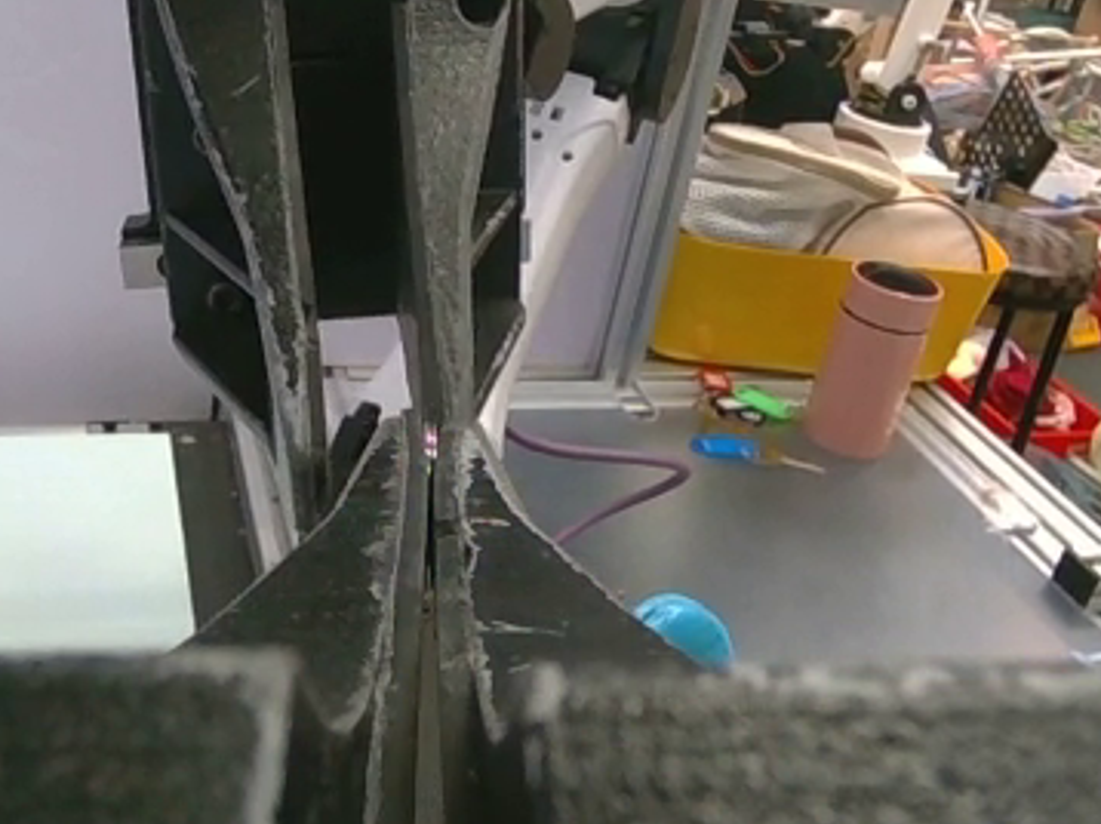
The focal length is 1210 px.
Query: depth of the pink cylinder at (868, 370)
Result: Roughly 857 millimeters.
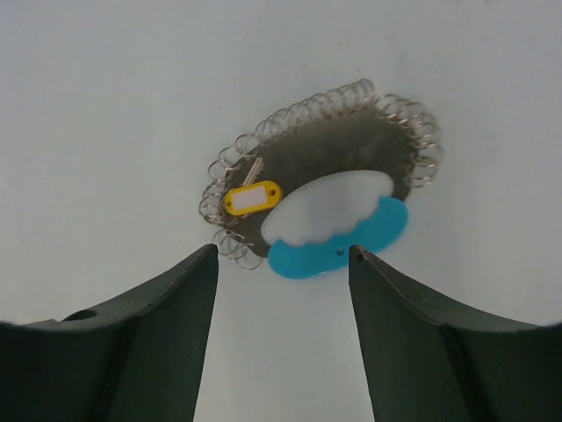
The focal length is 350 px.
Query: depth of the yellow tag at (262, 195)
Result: Roughly 290 millimeters.
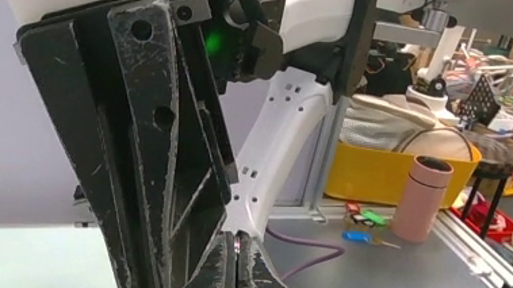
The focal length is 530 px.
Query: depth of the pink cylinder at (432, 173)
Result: Roughly 835 millimeters.
